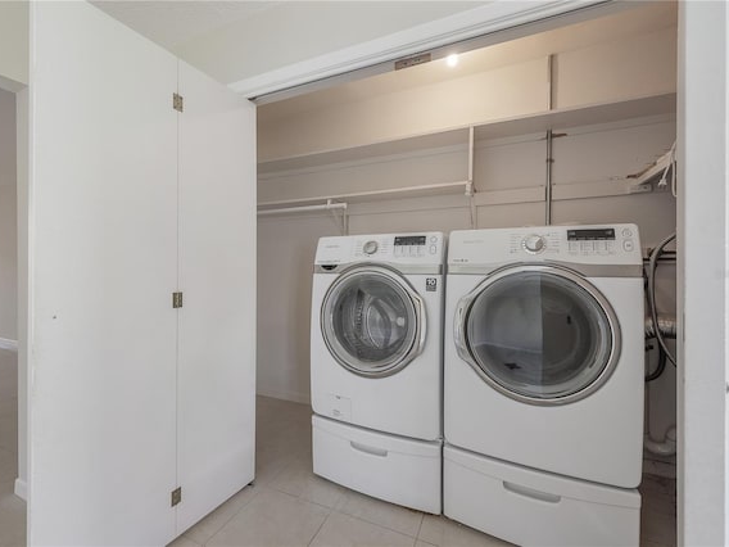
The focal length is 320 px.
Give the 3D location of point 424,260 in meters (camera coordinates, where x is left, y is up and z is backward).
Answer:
(-0.28, 0.06, -1.54)

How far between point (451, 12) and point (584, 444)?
5.60 feet

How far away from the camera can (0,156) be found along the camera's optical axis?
3.68 meters

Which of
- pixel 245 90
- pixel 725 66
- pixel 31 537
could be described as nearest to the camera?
pixel 725 66

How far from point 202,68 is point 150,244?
4.14 ft

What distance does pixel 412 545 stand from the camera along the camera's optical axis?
1352mm

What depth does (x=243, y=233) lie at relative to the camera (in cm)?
160

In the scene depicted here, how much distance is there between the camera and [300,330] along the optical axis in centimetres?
281

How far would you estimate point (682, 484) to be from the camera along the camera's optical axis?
1.96ft

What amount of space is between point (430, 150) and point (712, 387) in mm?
2137

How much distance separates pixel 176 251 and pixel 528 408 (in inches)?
61.0

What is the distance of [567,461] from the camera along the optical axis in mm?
1267

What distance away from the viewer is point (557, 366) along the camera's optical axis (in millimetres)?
1343

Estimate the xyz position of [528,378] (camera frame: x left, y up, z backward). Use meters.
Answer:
(-0.67, -0.43, -1.36)

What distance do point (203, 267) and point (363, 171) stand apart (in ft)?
5.20

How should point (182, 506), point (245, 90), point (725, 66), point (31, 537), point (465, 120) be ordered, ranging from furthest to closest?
point (465, 120) > point (245, 90) > point (182, 506) > point (31, 537) > point (725, 66)

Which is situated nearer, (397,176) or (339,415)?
(339,415)

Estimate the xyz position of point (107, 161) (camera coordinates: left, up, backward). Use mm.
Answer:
(864, 375, -1044)

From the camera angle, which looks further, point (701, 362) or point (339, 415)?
point (339, 415)

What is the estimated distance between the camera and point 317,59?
1473mm

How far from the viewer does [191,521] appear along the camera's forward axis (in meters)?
1.35

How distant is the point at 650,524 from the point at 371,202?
2.32m
